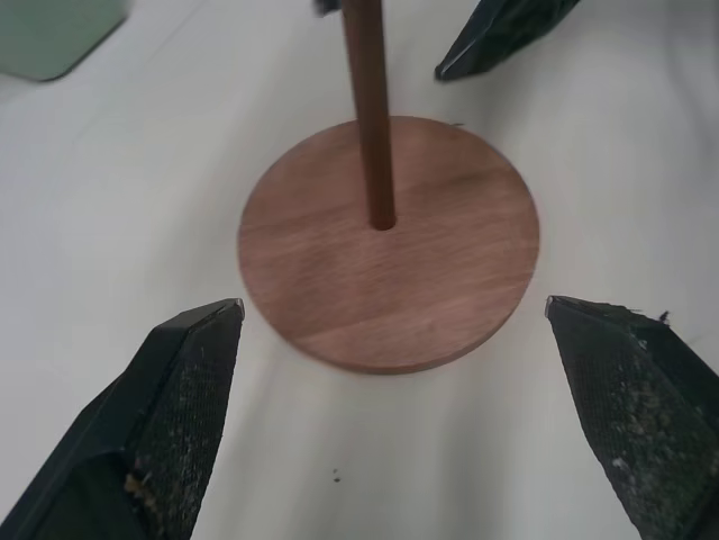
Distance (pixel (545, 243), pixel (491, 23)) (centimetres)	11.3
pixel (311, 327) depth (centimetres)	19.1
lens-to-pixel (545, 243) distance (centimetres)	20.6
